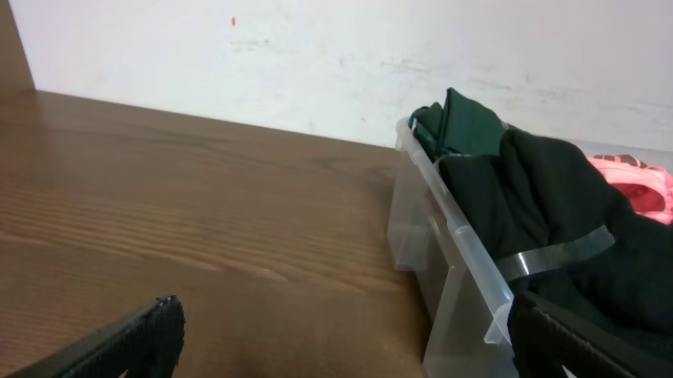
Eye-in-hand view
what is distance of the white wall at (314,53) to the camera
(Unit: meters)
Estimated at 0.544 meters.

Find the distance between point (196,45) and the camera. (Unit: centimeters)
Looks like 55.0 centimeters.

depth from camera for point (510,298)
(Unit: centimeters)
Point (510,298) sits about 15.4 centimeters away.

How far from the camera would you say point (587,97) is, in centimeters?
56.3 centimeters or so.

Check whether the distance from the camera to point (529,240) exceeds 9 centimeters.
yes

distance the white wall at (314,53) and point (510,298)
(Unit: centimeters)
They're about 48.8 centimeters apart.

